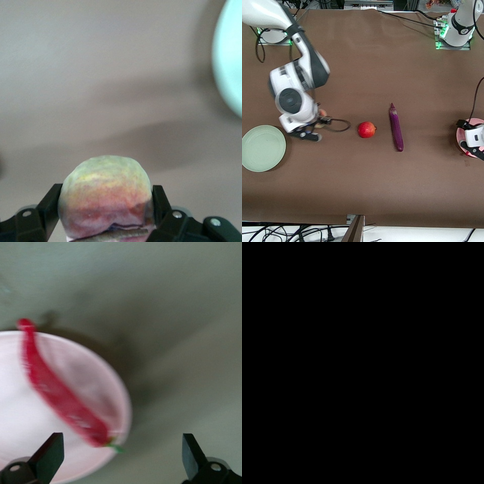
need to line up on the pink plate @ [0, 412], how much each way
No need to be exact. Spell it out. fourteen centimetres to the left, zero centimetres up
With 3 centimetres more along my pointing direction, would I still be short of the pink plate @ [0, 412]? yes
